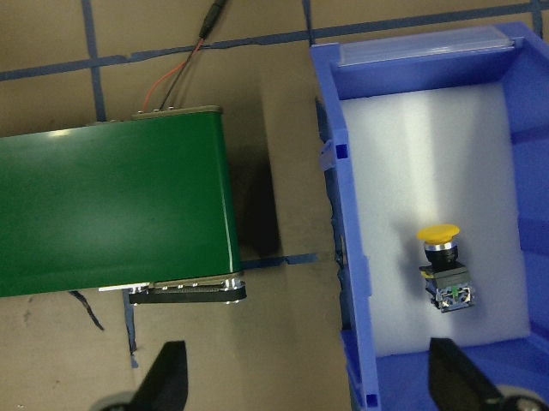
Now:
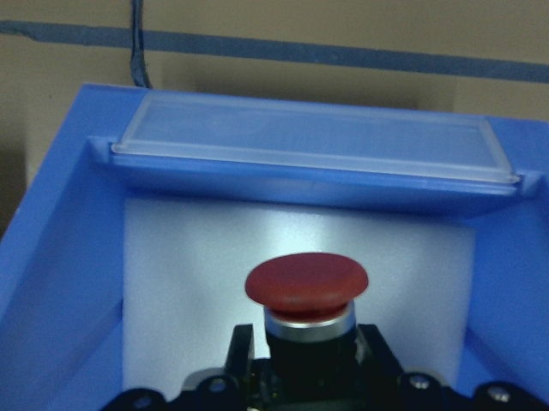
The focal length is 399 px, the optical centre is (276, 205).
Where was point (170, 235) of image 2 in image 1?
[352, 115]
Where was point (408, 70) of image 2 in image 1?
[447, 21]
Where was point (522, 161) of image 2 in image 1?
[513, 34]
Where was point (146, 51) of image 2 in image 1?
[316, 39]
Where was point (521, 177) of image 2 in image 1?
[514, 40]
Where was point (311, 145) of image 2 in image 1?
[420, 47]
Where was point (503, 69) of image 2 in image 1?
[495, 11]
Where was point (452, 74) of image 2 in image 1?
[470, 19]
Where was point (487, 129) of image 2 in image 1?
[494, 28]
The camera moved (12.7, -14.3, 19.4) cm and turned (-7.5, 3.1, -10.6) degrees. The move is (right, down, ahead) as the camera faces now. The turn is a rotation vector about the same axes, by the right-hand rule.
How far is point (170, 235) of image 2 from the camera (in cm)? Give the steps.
Match in image 1: (352, 115)
Lens distortion: small
Corrected for the turn = (352, 115) rotated by (7.5, -3.1, 10.6) degrees = (353, 74)
Disparity in x = 353 - 170 = 183 px
Pixels from centre = 353 - 276 = 77 px
Depth = (focal length * move right - pixels from centre * move ahead) / disparity = (399 * 12.7 - 77 * 19.4) / 183 = (5067.3 - 1493.8) / 183 = 3573.5 / 183 = 19.5 cm
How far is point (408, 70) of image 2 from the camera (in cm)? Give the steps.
Match in image 1: (447, 21)
Lens distortion: small
Corrected for the turn = (447, 21) rotated by (7.5, -3.1, 10.6) degrees = (469, -6)
Disparity in y = -6 - 70 = -76 px
Pixels from centre = -6 - 205 = -211 px
Depth = (focal length * move down - pixels from centre * move ahead) / disparity = (399 * (-14.3) - (-211) * 19.4) / (-76) = (-5705.7 - (-4093.4)) / (-76) = -1612.3 / (-76) = 21.2 cm
